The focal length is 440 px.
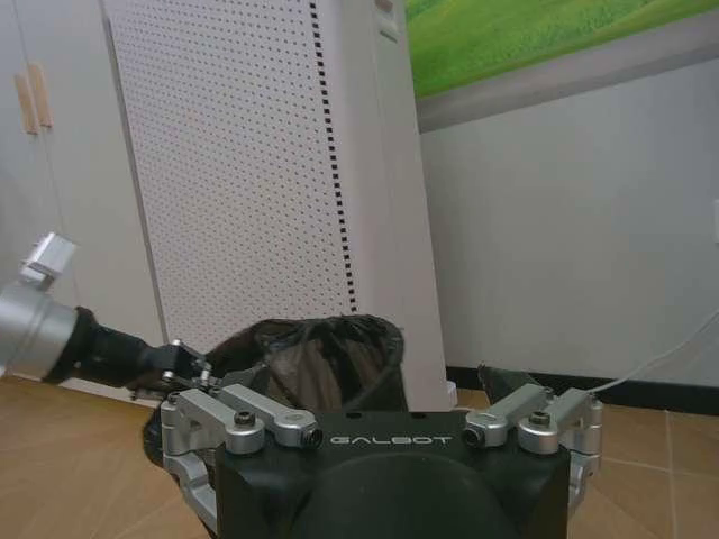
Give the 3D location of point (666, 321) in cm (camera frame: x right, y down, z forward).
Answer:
(64.5, 10.1, 90.0)

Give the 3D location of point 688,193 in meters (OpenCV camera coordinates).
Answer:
(0.644, -0.153, 0.841)

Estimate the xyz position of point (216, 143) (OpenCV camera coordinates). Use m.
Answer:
(-0.251, -0.236, 0.794)

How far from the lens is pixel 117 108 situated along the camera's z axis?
981 millimetres

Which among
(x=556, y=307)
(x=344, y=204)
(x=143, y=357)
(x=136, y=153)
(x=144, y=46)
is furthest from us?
(x=556, y=307)

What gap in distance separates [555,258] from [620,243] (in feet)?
0.44

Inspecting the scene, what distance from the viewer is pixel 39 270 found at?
37.2cm

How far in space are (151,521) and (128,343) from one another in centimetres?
57.2

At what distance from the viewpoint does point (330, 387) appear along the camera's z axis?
0.46 meters

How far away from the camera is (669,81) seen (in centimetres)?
82.7

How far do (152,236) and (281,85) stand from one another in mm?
474

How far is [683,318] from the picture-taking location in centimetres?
88.3

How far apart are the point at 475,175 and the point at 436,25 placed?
1.220 feet

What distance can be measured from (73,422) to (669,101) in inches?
66.27

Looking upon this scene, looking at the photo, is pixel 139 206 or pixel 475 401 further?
pixel 475 401

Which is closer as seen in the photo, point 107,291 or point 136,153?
point 136,153

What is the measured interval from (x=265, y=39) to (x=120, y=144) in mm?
505

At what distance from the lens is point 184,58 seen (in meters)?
0.80

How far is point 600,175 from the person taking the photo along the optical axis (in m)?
0.92

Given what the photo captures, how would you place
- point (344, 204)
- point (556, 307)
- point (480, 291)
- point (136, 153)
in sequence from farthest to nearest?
point (480, 291) → point (556, 307) → point (136, 153) → point (344, 204)

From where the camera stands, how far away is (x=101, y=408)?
1.37 m

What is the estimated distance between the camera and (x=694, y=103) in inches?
31.97
